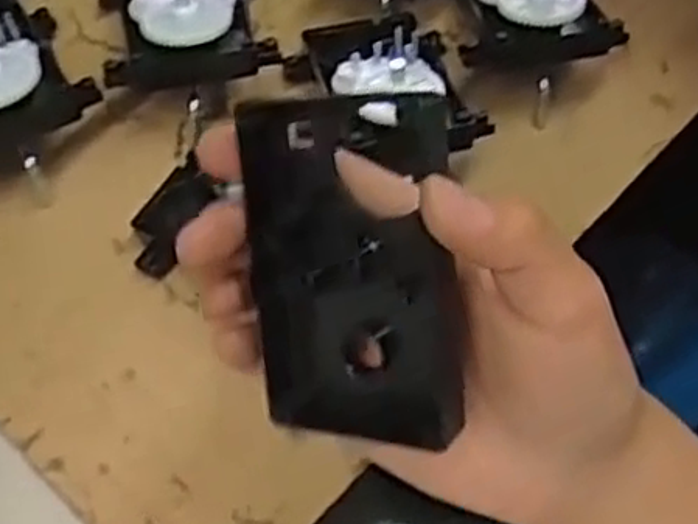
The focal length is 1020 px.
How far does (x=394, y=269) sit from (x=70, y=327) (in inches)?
8.39

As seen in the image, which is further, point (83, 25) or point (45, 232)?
point (83, 25)

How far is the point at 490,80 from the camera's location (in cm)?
53.2

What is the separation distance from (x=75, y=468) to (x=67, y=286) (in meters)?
0.085

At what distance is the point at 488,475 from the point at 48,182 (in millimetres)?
276

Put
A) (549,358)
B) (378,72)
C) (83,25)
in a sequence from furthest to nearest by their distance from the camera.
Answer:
(83,25)
(378,72)
(549,358)

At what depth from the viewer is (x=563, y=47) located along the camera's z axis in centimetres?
51.7

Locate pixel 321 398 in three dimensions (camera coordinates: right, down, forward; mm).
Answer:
(-9, 42, 315)

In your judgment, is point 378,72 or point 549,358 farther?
point 378,72

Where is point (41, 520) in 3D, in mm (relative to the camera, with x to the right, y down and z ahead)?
(-127, 106, 424)

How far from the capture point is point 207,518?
0.424 m

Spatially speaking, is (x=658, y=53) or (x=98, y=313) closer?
(x=98, y=313)

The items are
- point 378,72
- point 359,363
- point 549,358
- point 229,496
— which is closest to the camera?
point 549,358

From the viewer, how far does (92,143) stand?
50.7 centimetres

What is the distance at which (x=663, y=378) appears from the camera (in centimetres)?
109.2

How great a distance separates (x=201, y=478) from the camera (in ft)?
1.408

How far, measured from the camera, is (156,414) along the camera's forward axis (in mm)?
441

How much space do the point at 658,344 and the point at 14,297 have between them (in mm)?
810

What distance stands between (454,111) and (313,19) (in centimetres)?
11.2

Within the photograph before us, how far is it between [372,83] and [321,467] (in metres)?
0.176

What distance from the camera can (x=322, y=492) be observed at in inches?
16.80

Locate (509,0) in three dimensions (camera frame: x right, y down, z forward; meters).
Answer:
(0.080, -0.130, 0.505)

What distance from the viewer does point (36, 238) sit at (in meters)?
0.478
